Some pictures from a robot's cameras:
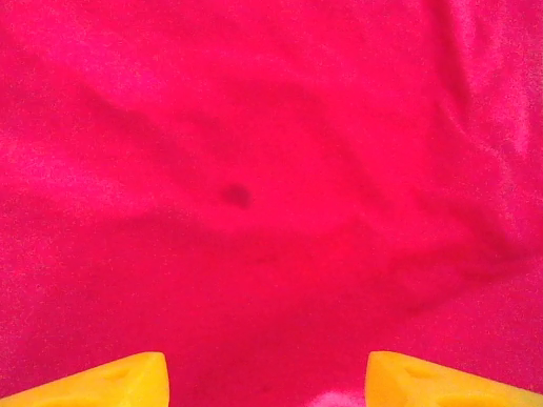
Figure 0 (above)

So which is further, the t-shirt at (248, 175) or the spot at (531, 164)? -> The spot at (531, 164)
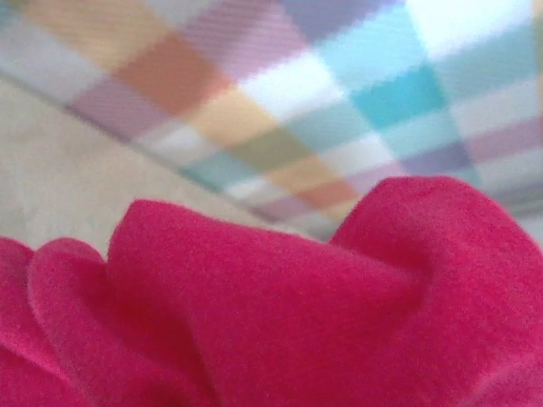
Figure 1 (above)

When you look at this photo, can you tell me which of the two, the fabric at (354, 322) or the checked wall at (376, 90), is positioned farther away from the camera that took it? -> The checked wall
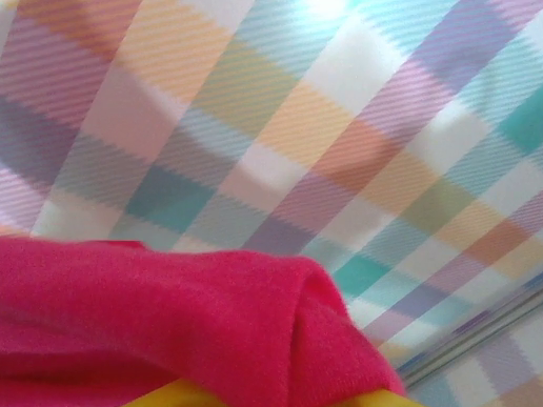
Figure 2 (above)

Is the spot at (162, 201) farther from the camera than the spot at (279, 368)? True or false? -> True
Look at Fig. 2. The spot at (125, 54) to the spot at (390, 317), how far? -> 66.7 cm
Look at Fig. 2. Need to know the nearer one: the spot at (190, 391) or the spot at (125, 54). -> The spot at (190, 391)
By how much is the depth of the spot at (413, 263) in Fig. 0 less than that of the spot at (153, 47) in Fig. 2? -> 15.0 cm
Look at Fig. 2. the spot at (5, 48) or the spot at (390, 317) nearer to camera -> The spot at (5, 48)
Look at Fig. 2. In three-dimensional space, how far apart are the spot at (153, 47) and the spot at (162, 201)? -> 19.6 cm
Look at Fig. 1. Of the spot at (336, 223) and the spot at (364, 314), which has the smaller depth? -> The spot at (364, 314)
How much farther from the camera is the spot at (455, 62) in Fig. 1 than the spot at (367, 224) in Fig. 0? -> 16.8 cm
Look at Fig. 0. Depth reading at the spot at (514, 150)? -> 30.8 cm
